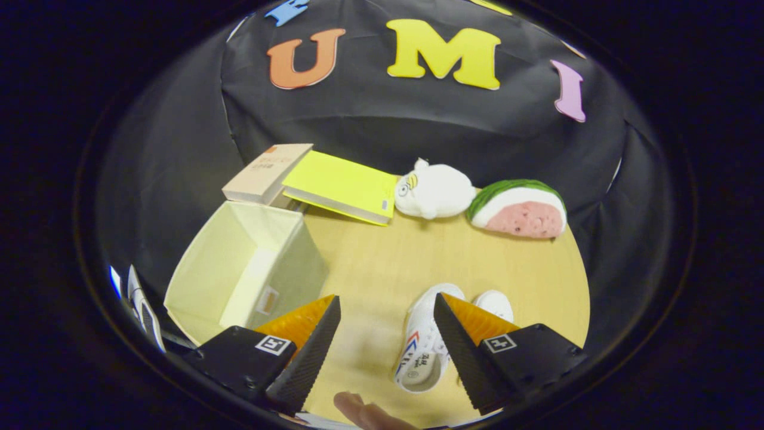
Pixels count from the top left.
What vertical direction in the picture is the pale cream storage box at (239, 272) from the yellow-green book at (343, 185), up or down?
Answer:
down
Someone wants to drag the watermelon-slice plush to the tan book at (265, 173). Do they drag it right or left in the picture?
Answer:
left
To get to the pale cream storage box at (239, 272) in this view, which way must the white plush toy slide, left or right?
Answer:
left
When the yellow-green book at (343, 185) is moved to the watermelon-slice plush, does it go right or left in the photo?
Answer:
right
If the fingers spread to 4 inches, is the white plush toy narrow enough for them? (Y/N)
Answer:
N
